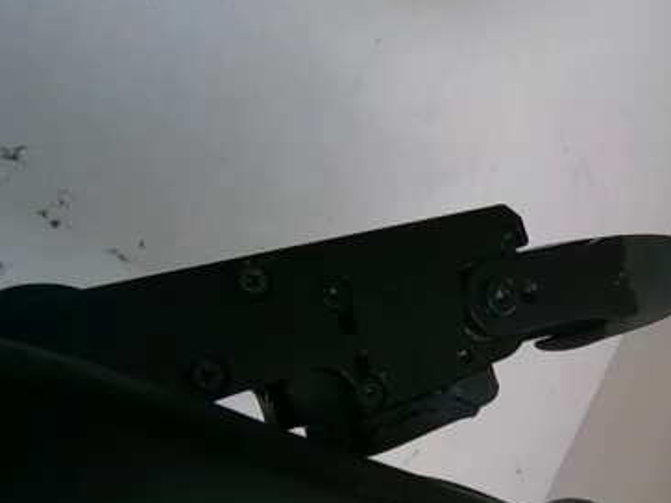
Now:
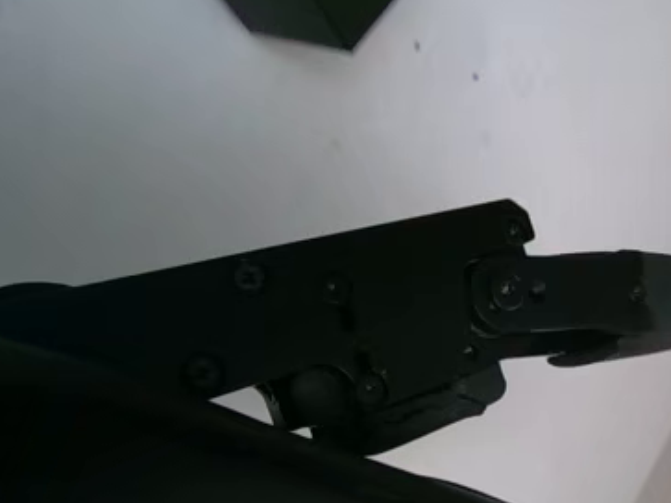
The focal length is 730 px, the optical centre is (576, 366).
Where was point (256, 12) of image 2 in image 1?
out of view
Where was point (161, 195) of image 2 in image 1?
[80, 11]
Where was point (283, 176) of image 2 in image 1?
[212, 3]
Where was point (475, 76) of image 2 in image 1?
out of view
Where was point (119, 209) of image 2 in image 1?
[35, 23]
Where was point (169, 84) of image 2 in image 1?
out of view
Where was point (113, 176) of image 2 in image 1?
out of view
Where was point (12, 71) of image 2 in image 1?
out of view
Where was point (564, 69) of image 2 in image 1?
out of view
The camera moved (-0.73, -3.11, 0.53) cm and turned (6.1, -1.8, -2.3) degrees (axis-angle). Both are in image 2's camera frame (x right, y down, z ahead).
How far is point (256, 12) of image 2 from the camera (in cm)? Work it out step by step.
Match in image 1: out of view, so can't triangulate
Estimated depth: about 19.2 cm
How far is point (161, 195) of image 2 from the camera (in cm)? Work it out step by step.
Match in image 1: (80, 11)
Lens distortion: too large to triangulate
Estimated depth: about 20.1 cm
